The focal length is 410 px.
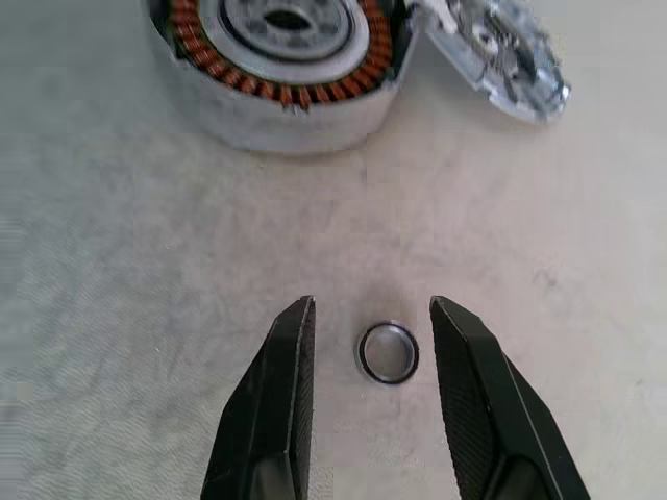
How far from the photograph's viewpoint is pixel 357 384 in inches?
4.66

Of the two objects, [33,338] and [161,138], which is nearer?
[33,338]

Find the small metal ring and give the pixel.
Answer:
(388,352)

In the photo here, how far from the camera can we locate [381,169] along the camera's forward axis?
15.3 cm

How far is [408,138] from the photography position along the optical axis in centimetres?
16.3

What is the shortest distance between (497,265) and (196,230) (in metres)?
0.103

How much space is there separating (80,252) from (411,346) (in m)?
0.100

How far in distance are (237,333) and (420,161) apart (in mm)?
94

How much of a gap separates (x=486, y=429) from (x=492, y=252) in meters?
0.093

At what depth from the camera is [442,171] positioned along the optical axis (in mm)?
159

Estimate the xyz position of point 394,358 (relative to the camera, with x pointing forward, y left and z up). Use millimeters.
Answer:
(124, -20, -33)

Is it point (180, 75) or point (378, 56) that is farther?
point (378, 56)

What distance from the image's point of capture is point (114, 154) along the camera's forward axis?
130 millimetres

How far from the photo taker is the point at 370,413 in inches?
4.56

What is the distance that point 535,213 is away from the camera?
161 millimetres

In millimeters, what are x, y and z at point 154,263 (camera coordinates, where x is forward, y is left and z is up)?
(120, 50, -4)

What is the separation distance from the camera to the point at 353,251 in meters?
0.135

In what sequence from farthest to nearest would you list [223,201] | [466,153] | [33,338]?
[466,153], [223,201], [33,338]
